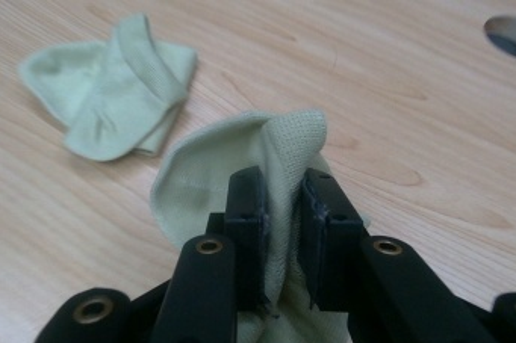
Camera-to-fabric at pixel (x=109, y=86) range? Roughly 18.8 cm.
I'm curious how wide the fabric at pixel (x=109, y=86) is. I'd put it at 8.7 cm.
